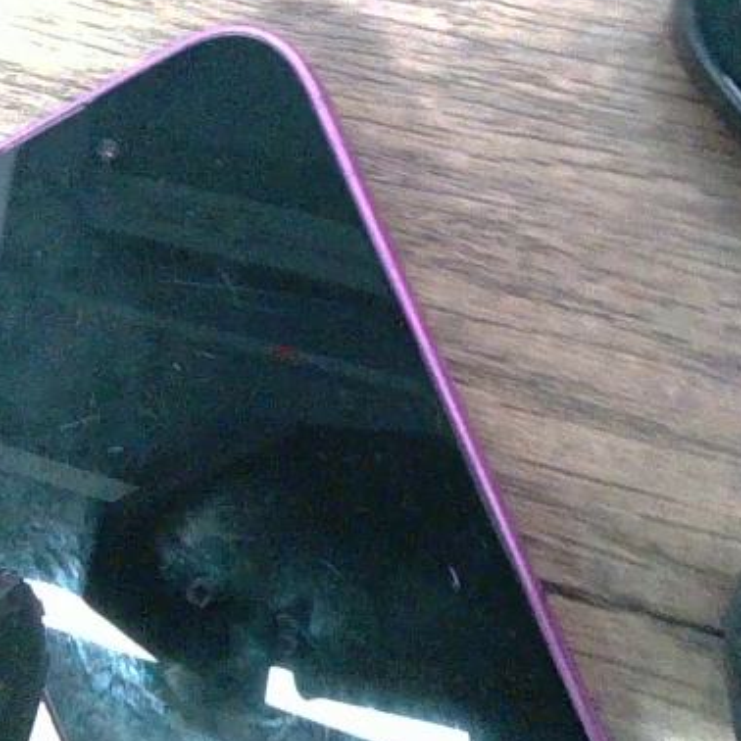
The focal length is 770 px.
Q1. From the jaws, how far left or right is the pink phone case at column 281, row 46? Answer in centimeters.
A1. 1.3 centimeters to the left.

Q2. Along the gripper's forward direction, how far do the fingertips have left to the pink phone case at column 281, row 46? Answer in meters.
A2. About 0.030 meters.

